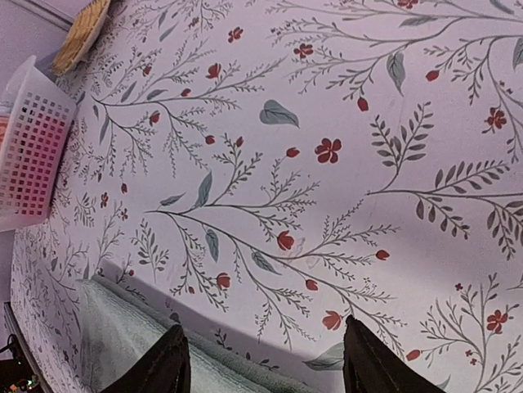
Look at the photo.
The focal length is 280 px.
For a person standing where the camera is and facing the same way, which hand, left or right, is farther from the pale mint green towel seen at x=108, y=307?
right
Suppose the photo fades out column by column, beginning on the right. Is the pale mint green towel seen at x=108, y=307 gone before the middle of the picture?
no
